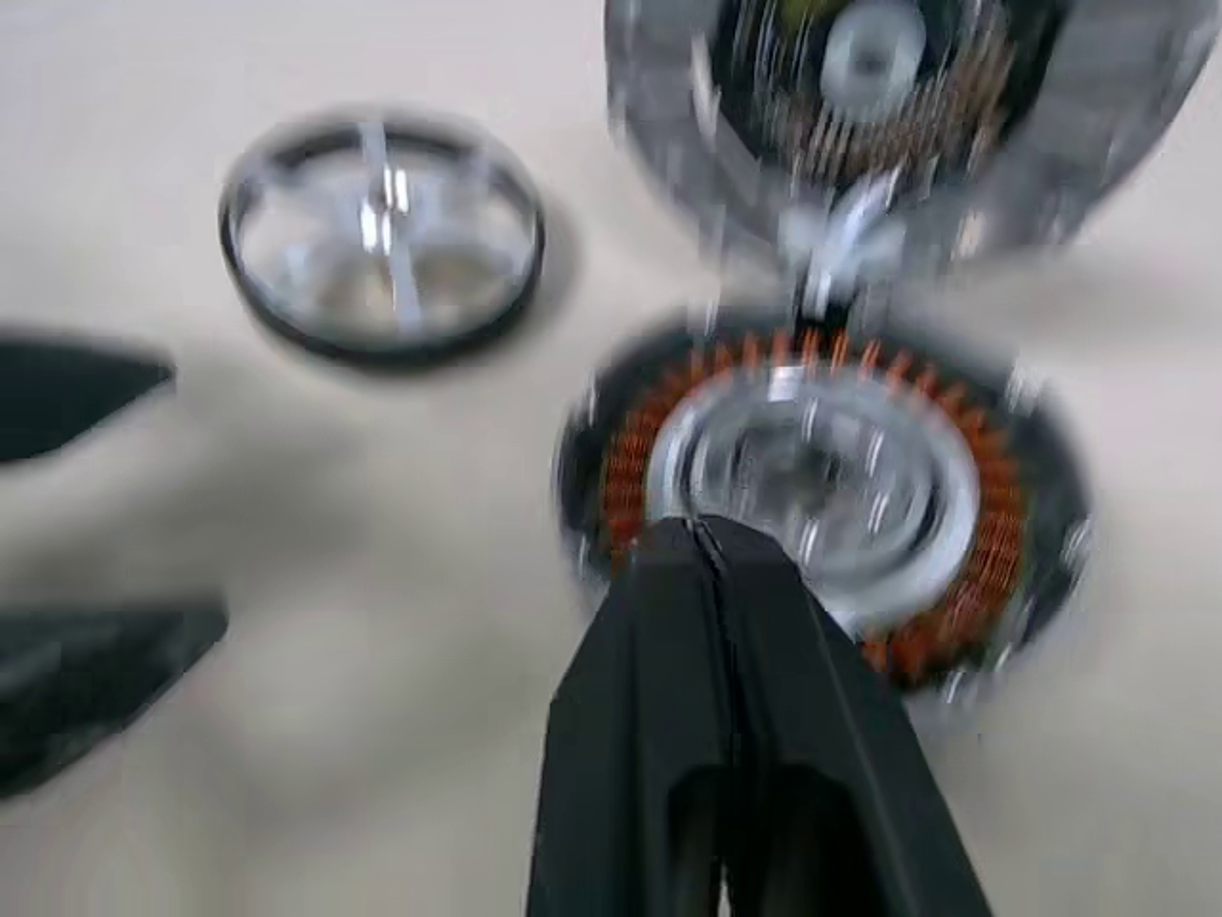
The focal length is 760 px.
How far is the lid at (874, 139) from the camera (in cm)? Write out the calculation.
Physical size ~ 8.8 cm
Opposite edges: (629, 139), (1158, 139)
Size in pixels = 1158 - 629 = 529 px
Distance from the camera = focal length * physical size / size in pixels = 760 * 8.8 / 529 = 12.6 cm
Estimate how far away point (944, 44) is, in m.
0.123
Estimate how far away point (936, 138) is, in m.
0.134
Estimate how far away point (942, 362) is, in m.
0.153
